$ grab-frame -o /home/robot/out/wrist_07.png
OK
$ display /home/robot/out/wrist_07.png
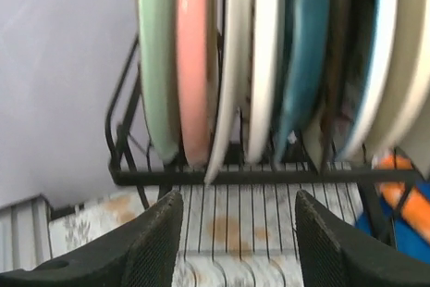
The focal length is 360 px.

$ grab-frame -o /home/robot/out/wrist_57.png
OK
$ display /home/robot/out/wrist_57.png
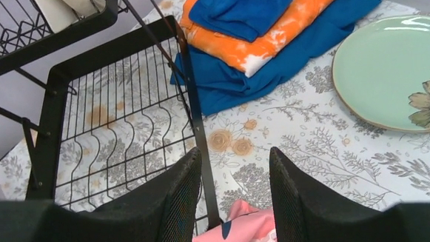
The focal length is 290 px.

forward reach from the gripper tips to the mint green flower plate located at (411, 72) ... 23cm.
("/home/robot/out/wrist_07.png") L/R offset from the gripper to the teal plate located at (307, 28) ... Right by 4cm.
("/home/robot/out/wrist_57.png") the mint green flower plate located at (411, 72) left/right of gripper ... Right.
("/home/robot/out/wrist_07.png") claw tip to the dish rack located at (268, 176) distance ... 11cm.
